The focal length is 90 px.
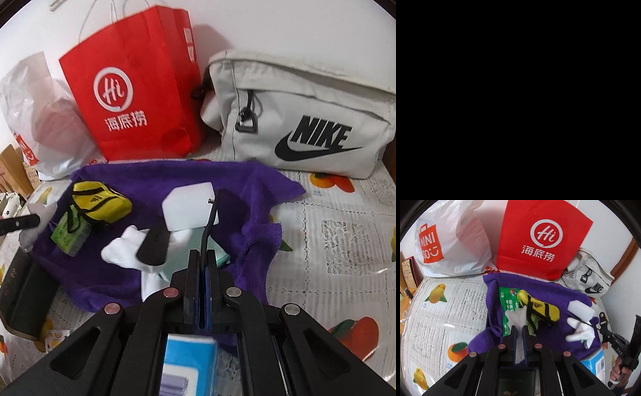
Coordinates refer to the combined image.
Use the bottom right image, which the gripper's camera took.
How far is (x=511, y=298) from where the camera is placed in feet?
0.73

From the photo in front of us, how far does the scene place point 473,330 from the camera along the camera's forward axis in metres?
0.17

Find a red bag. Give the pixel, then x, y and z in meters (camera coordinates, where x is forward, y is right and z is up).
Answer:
(541, 239), at (0.190, 0.058, 0.168)

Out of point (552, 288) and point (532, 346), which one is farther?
point (552, 288)

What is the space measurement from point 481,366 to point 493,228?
0.30 metres

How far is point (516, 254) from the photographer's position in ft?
0.78

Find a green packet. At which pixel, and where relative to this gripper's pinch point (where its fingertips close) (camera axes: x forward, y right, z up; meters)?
(506, 305), offset (0.081, -0.027, 0.033)

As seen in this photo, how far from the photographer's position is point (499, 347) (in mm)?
75

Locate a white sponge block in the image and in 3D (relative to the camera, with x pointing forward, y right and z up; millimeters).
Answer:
(580,309), at (229, 182, -16)

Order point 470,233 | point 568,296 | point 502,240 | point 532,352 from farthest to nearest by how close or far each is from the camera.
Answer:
point 568,296, point 502,240, point 470,233, point 532,352

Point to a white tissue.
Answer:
(517, 316)

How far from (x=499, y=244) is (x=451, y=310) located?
209 millimetres

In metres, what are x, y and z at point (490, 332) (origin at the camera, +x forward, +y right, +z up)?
(0.148, -0.050, -0.047)

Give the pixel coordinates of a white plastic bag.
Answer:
(449, 242)

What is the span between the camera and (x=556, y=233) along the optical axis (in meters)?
0.17

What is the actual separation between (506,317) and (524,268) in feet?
0.56

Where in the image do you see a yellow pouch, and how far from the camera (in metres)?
[540,307], 0.196 metres

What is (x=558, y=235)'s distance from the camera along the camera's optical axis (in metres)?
0.17

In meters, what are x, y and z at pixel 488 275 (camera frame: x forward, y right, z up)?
(0.204, -0.072, 0.069)

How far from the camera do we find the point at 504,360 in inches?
2.51

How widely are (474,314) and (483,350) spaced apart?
9.2 cm

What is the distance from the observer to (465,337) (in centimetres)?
15.7

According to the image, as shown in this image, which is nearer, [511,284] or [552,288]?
[511,284]
